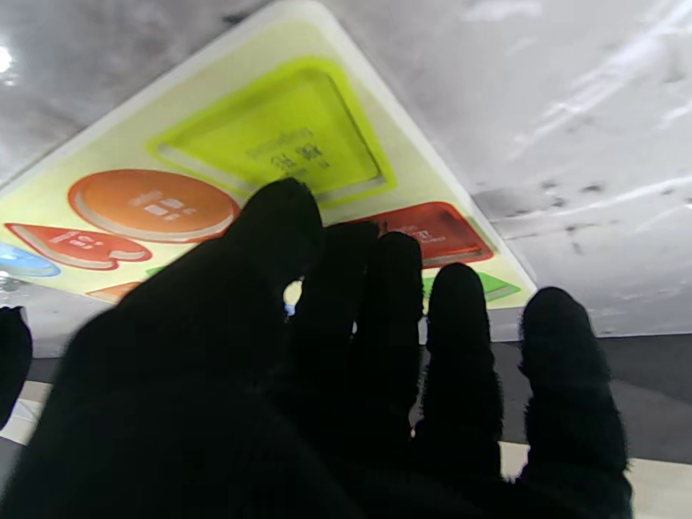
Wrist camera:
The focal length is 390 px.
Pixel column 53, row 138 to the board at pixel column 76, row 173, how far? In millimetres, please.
17 millimeters.
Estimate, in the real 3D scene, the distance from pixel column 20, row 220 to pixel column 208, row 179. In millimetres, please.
83 millimeters.
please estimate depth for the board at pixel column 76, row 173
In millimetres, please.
108 millimeters.
